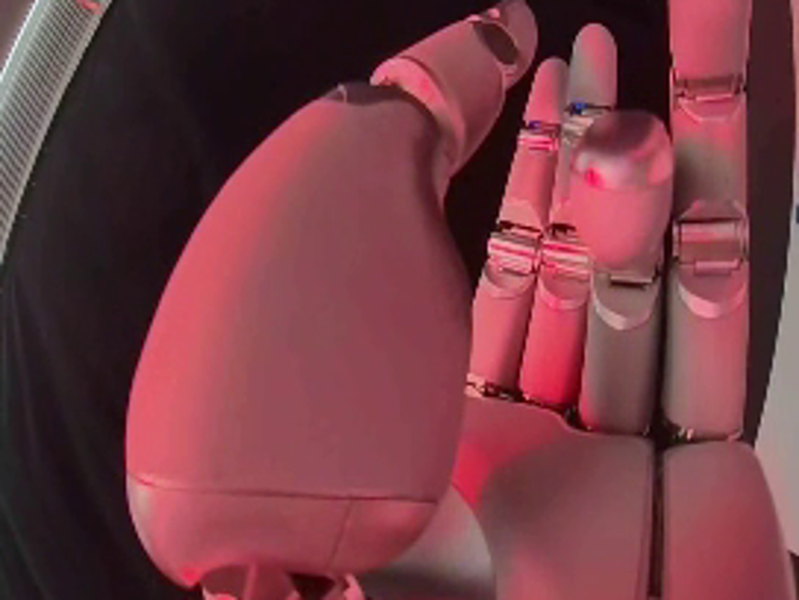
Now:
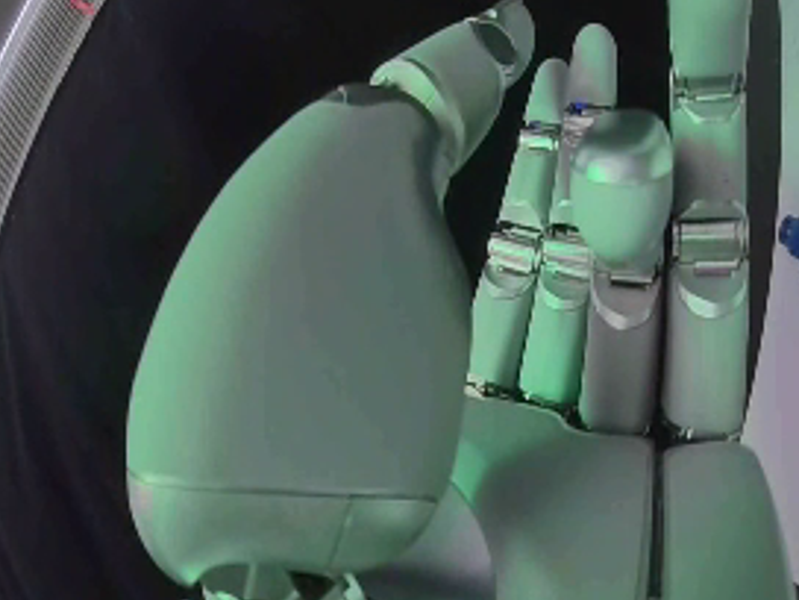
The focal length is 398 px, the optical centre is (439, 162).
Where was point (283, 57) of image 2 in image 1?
[291, 50]
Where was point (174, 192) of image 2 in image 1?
[184, 187]
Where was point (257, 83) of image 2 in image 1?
[265, 77]
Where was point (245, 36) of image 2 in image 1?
[252, 30]
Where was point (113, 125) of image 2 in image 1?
[121, 122]
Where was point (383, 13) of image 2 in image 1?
[391, 3]
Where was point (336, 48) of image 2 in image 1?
[344, 40]
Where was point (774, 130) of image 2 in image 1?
[787, 112]
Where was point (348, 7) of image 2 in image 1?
out of view
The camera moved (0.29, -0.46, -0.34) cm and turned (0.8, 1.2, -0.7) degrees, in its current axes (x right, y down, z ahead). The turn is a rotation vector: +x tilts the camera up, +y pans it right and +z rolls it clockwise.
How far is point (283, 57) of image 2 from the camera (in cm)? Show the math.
Same point in image 1: (291, 50)
Lens distortion: too large to triangulate
Depth by eye ≈ 78.4 cm
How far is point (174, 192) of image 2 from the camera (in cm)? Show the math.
Same point in image 1: (184, 187)
Lens distortion: too large to triangulate
Depth by eye ≈ 73.9 cm
